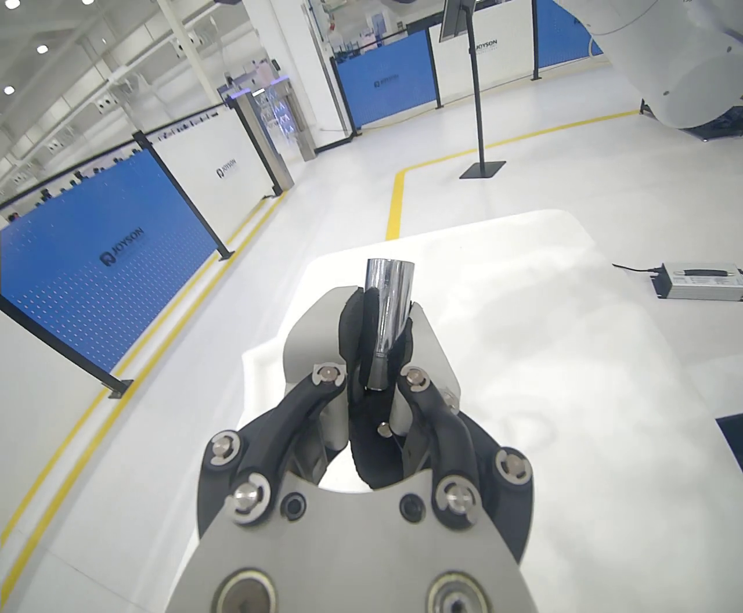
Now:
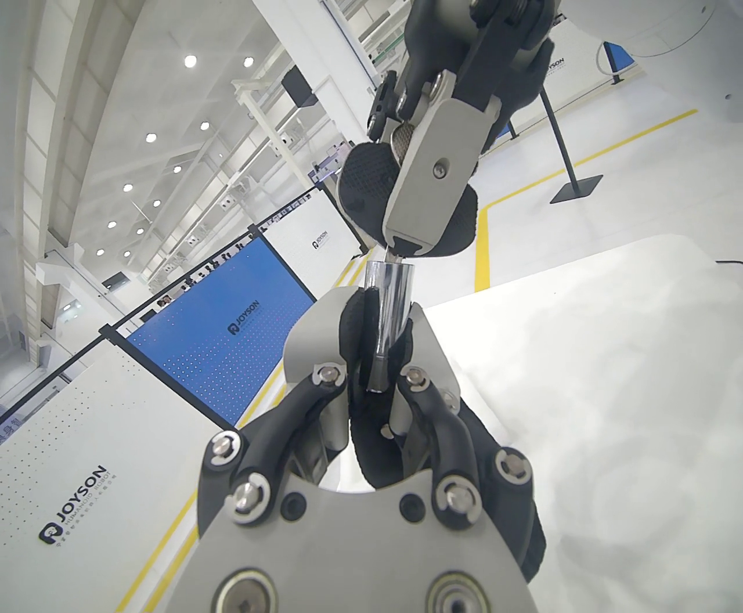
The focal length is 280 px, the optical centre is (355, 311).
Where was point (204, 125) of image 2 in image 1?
[87, 1]
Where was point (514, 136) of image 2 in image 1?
[439, 106]
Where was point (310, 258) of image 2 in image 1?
[213, 188]
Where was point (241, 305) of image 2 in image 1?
[119, 232]
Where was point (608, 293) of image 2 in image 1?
[504, 248]
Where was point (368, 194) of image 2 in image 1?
moved
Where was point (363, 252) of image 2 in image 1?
[276, 193]
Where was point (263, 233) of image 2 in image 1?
[154, 146]
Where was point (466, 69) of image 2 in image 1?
moved
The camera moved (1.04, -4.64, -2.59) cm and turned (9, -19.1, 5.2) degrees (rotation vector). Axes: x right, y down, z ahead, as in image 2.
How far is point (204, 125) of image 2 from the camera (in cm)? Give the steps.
In image 1: (87, 1)
Lens distortion: too large to triangulate
Depth ≈ 484.1 cm
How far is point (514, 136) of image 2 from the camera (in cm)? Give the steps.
In image 1: (439, 106)
Lens distortion: too large to triangulate
Depth ≈ 428.8 cm
